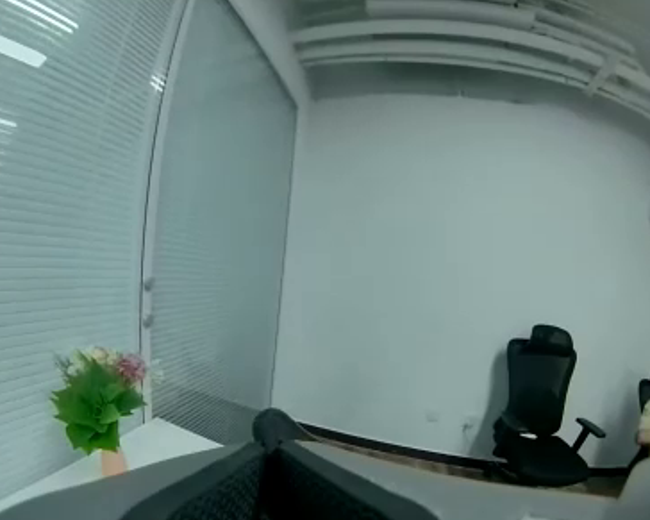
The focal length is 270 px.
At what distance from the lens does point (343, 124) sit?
193.7 cm

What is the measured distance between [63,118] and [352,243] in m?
1.64

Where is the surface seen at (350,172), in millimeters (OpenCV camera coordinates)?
(186, -608, 1890)

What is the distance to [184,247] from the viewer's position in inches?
32.79

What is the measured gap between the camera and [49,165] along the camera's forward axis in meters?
0.39

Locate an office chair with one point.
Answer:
(541,401)

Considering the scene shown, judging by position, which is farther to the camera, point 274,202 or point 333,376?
point 333,376

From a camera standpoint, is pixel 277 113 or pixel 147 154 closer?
pixel 147 154

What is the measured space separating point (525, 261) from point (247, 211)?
1.81 metres

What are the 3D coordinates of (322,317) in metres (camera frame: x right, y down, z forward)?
(-0.013, 0.391, 1.831)

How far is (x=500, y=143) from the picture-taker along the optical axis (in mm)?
1788

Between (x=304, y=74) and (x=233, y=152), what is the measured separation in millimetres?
1266

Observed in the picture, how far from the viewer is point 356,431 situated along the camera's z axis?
175.4 cm

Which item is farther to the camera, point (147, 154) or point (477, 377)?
point (477, 377)

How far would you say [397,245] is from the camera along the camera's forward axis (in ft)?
5.95

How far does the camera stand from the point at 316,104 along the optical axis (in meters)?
1.98

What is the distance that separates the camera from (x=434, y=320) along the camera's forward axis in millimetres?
1749

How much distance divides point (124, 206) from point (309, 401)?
68.76 inches
